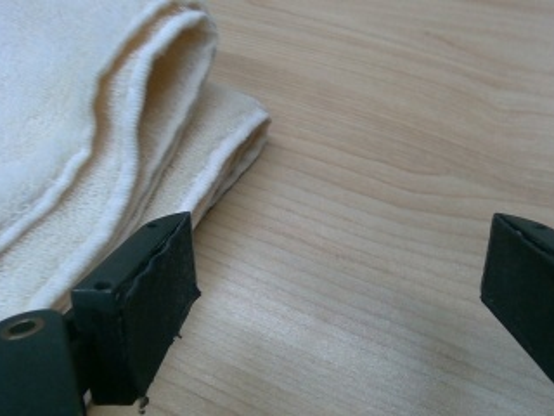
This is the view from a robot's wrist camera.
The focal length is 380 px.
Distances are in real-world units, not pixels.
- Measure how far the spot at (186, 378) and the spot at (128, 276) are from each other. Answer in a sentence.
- My estimate is 7.1 cm.
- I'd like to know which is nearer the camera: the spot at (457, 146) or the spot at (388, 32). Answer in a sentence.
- The closer one is the spot at (457, 146).
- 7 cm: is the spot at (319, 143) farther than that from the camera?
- Yes.
